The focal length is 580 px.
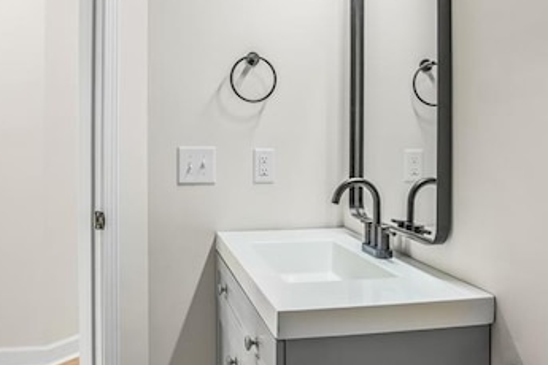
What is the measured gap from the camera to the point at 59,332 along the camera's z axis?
10.6ft

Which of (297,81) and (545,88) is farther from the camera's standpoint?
(297,81)

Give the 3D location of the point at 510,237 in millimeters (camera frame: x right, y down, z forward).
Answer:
(497, 113, 1252)

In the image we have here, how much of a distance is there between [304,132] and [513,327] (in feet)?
3.60

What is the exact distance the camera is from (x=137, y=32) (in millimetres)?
1926

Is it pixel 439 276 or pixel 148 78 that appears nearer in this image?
pixel 439 276

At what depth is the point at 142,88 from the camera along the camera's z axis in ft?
6.43

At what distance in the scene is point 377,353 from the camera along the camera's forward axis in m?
1.26

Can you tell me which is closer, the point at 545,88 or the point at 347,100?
the point at 545,88

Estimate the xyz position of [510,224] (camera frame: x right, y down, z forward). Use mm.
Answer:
(498, 86, 1250)

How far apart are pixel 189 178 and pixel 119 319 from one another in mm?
523

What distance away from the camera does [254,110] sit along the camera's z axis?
2.09m

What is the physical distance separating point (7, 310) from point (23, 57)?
135cm

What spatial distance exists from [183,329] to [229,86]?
0.88 m

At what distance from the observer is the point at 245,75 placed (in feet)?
6.79

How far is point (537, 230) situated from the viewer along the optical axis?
3.82 ft

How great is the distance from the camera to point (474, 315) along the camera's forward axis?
130 cm

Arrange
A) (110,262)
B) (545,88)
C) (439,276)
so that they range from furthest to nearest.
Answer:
(110,262) → (439,276) → (545,88)

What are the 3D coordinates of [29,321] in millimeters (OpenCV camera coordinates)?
(-1310, 737, 3127)

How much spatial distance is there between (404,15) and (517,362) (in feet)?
3.14

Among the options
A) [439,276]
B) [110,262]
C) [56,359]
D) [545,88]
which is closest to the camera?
[545,88]

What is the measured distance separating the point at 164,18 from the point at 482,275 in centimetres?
132

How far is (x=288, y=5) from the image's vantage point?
2.09 metres
